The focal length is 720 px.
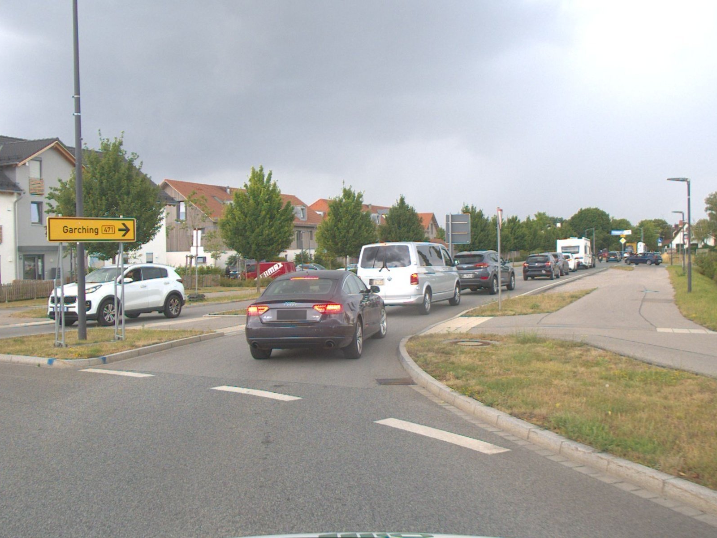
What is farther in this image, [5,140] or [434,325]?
[5,140]

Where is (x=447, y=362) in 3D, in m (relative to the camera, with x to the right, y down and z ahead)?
(1.27, 1.27, 10.42)

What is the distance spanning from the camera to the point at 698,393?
7.85 m

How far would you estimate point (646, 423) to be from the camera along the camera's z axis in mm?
6370

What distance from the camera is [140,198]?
1203 inches

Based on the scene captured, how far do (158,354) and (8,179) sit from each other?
116ft

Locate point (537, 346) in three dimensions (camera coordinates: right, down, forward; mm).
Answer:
(2912, 1202, 11908)

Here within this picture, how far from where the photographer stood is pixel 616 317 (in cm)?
1723

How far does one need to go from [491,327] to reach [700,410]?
8.51m

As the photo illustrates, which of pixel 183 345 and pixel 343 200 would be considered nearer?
pixel 183 345

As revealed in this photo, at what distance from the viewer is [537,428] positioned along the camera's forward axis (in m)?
6.47

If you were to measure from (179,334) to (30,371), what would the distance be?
4.49 meters

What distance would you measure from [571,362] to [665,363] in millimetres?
1223

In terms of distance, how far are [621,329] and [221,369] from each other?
8.06 metres

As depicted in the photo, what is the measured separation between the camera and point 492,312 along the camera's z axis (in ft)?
61.3

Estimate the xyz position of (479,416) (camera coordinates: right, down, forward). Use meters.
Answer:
(1.22, 1.42, 7.37)

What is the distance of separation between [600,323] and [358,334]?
6420 millimetres

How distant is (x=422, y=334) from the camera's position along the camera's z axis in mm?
14349

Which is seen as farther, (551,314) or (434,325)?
(551,314)

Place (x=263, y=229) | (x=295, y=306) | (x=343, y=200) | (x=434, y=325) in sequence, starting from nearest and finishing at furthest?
(x=295, y=306)
(x=434, y=325)
(x=263, y=229)
(x=343, y=200)

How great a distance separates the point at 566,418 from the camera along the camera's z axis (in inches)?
260

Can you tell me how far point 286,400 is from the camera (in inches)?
323

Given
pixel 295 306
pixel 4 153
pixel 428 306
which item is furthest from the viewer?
pixel 4 153
